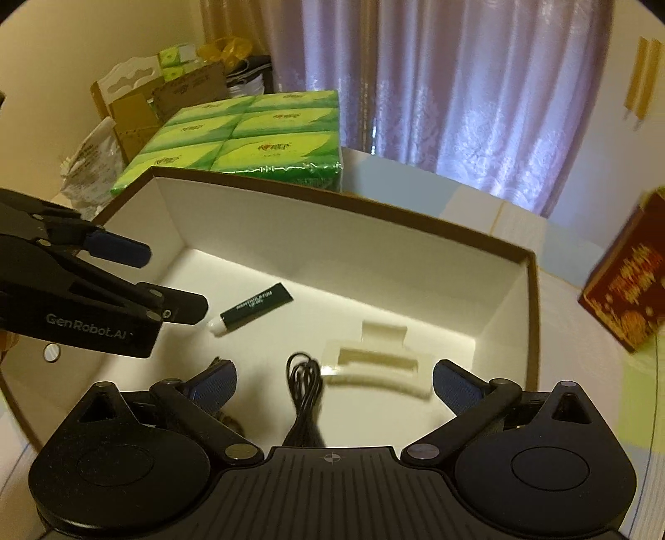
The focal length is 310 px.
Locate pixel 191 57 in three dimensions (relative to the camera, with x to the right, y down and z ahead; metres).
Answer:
(-0.553, -0.907, 0.881)

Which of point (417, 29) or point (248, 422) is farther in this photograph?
point (417, 29)

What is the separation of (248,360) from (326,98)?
0.365 m

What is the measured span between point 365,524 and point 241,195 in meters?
0.243

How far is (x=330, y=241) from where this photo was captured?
0.790 ft

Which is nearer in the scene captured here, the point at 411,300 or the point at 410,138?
the point at 411,300

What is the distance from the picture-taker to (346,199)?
205 mm

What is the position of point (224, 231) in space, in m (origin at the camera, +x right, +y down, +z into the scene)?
(-0.104, -0.054, 0.286)

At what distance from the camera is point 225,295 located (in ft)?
0.981

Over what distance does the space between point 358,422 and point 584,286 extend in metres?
0.310

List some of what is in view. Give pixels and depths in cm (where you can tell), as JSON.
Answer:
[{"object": "coiled black cable", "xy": [306, 382]}, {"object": "clip", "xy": [374, 366], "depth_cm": 22.9}]

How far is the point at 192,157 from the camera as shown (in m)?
0.296

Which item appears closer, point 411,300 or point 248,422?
point 248,422

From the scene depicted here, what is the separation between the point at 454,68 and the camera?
0.904 m

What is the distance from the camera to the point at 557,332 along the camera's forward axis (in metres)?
0.261

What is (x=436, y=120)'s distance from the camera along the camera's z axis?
110.7 cm

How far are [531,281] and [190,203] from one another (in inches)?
11.49

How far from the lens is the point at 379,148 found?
1.317 m
